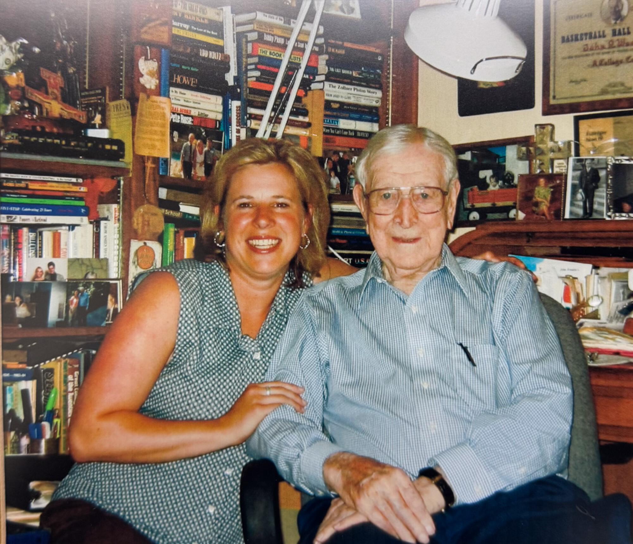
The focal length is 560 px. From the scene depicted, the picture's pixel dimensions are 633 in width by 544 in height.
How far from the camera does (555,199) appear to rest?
6.66 ft

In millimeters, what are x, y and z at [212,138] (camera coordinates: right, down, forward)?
(-429, -552, 2324)

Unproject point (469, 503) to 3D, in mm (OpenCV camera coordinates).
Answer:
(317, 478, 1164)

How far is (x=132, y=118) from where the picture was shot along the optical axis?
212 centimetres

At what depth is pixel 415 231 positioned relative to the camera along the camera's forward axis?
1.46 meters

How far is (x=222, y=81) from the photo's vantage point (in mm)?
2338

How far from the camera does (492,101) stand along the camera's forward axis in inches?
94.8

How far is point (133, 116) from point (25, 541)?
1448 millimetres

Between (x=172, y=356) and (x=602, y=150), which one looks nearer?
(x=172, y=356)

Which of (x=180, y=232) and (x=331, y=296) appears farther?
(x=180, y=232)

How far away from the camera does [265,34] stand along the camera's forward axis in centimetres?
239

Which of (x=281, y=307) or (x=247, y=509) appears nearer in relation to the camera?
(x=247, y=509)

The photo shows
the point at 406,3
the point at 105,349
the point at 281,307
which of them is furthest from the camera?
the point at 406,3

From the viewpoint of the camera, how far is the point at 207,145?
2.31m

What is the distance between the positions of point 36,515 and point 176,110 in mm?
1517

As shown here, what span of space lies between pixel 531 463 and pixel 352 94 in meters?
1.86

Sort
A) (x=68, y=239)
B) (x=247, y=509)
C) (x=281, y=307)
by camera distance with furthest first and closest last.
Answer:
(x=68, y=239) → (x=281, y=307) → (x=247, y=509)

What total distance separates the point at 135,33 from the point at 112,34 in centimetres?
9

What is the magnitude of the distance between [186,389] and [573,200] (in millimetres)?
1459

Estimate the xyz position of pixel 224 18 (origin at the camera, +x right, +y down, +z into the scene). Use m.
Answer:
(-0.38, -1.04, 2.32)

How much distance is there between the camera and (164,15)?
2.17 meters

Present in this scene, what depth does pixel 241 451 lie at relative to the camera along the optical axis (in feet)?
4.76

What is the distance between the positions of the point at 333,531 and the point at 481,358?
530 mm
